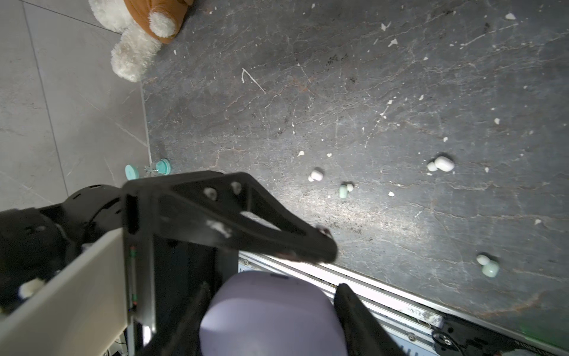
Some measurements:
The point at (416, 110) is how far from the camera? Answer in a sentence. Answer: The distance between the camera and the point at (416, 110) comes out to 10.9in.
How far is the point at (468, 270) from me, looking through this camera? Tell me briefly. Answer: The point at (468, 270) is at a depth of 11.4in.
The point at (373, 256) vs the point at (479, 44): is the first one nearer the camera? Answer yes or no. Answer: No
